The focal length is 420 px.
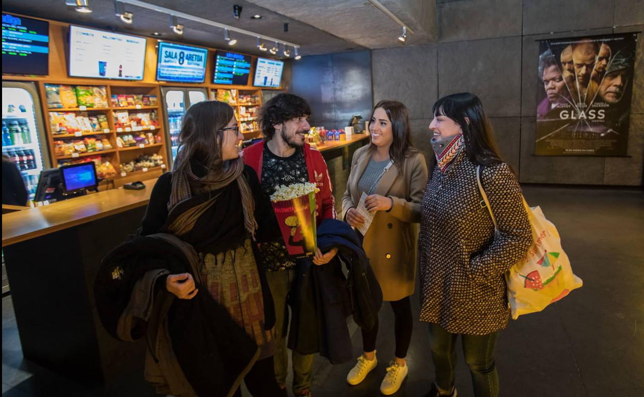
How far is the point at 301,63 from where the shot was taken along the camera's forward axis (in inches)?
370

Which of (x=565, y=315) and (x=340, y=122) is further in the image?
(x=340, y=122)

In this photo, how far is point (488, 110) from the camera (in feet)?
25.5

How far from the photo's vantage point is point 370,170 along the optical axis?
2467 mm

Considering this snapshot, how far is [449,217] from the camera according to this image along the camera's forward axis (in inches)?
71.6

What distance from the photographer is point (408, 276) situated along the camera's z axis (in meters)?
2.35

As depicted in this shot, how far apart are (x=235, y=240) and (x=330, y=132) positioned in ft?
16.9

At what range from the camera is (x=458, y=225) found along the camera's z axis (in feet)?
5.90

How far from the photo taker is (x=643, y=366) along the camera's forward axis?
2.56 metres

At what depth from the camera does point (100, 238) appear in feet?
8.32

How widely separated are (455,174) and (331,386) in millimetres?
1487

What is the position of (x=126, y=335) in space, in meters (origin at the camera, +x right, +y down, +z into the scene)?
(-0.73, 0.51, 1.58)

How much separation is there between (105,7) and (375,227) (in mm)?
4267

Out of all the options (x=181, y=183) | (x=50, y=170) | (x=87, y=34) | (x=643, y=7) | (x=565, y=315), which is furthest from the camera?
(x=643, y=7)

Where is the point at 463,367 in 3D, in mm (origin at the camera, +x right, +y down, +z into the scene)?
(882, 1056, 2635)

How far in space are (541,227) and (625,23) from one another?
6.93m

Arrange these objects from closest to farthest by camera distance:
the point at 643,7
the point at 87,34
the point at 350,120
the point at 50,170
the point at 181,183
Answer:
the point at 181,183
the point at 50,170
the point at 87,34
the point at 643,7
the point at 350,120

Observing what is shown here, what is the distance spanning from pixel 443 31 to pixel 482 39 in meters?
0.71

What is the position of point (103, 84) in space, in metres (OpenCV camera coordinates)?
(-3.00, -1.56, 5.80)

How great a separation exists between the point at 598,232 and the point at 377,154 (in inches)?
158

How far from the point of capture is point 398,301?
238 cm

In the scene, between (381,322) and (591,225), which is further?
(591,225)

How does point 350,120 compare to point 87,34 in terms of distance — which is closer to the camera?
point 87,34
